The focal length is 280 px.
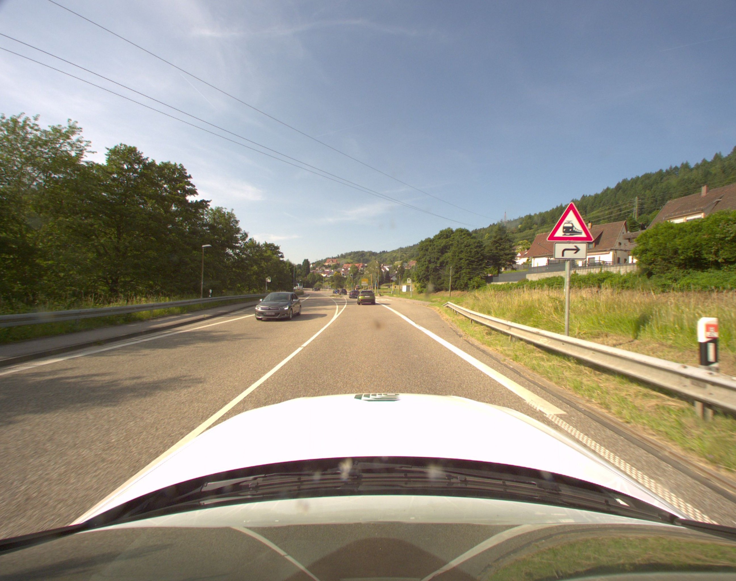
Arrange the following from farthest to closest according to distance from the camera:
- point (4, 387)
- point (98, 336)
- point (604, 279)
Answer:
1. point (604, 279)
2. point (98, 336)
3. point (4, 387)

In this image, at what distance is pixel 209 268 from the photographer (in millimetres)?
25299

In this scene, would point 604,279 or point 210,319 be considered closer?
point 210,319

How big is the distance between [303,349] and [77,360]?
15.7 ft

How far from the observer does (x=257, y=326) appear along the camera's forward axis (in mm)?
11813

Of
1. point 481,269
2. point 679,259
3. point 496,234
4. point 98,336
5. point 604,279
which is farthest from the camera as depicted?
point 496,234

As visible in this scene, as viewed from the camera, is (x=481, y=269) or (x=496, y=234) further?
(x=496, y=234)

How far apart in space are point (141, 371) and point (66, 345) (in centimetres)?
412

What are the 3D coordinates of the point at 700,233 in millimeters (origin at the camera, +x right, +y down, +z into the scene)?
(27513, -4597, 23140)

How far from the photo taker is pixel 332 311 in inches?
759

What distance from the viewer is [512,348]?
6079 millimetres

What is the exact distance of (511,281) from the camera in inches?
2175

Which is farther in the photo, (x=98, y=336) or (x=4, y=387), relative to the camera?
(x=98, y=336)

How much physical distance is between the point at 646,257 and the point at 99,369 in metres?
39.2

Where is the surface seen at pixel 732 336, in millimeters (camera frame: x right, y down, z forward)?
(5478, 724, 4194)

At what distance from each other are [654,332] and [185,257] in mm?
27478

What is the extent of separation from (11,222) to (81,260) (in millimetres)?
3342

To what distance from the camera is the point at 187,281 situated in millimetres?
22044

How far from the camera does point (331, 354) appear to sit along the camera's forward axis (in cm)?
665

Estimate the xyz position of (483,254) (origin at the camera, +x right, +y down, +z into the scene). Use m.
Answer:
(25.82, -7.89, 64.72)

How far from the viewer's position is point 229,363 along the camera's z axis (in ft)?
19.4

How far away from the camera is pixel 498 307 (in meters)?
13.4

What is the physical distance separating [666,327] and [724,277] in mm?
26511
